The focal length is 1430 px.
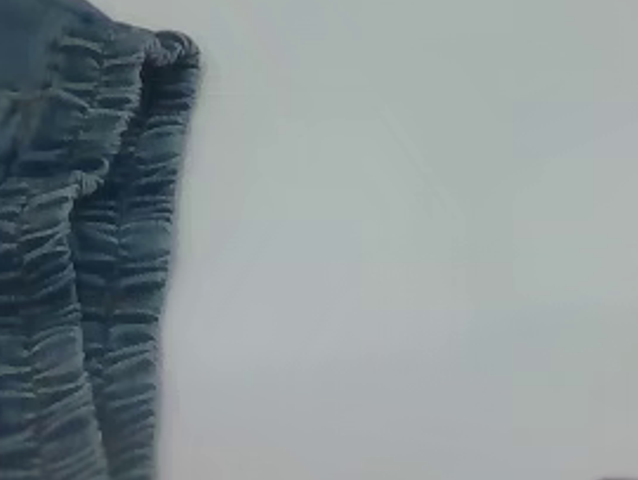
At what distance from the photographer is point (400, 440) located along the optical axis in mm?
472

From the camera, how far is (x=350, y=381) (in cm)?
48.6

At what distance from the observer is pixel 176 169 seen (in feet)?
1.780

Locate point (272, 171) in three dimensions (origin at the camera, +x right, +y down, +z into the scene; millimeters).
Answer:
(-17, -26, 541)

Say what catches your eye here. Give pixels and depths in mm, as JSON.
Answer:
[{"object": "waistband", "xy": [81, 301], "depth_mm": 504}]

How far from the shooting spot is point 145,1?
1.973 ft

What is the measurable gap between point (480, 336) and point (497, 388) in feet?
0.068

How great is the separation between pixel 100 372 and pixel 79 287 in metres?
0.036

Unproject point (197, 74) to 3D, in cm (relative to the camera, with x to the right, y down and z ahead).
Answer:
(-4.9, -6.6, 57.2)

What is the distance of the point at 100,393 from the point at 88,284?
0.148 feet

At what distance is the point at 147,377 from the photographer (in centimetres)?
48.8

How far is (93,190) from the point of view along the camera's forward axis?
53.4cm

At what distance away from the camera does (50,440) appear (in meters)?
0.471

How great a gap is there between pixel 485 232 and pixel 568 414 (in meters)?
0.077

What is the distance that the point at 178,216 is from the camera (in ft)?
1.750
